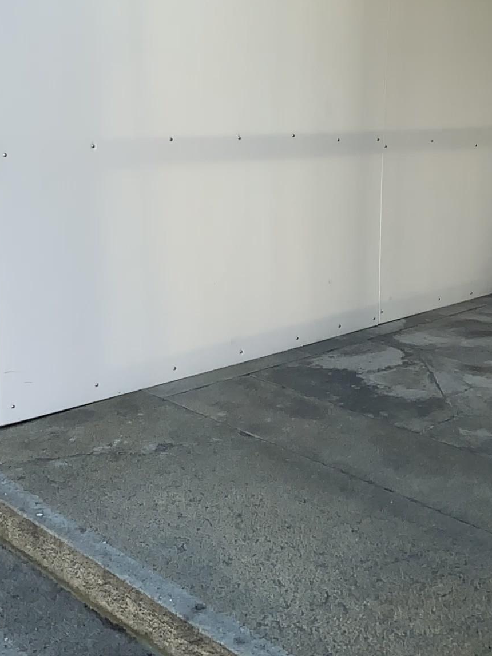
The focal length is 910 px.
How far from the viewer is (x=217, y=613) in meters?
2.48

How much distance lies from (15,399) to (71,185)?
884 mm

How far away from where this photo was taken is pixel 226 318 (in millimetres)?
4434

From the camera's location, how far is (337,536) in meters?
2.84

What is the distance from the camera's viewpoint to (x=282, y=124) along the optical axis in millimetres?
4451

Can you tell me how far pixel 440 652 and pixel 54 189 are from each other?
88.9 inches

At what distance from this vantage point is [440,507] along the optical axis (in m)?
3.03

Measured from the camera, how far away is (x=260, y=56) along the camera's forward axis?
14.0 feet

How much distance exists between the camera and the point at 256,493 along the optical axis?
3122mm

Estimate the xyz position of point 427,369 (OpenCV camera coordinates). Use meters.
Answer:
(0.88, 0.20, 4.42)

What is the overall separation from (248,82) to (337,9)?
764mm

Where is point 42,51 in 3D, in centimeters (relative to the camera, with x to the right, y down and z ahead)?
(-79, -106, 344)

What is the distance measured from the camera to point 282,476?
128 inches

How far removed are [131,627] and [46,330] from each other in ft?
4.76

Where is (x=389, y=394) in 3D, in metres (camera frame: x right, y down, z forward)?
(0.64, 0.30, 4.08)

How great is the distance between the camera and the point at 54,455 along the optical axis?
11.2 feet
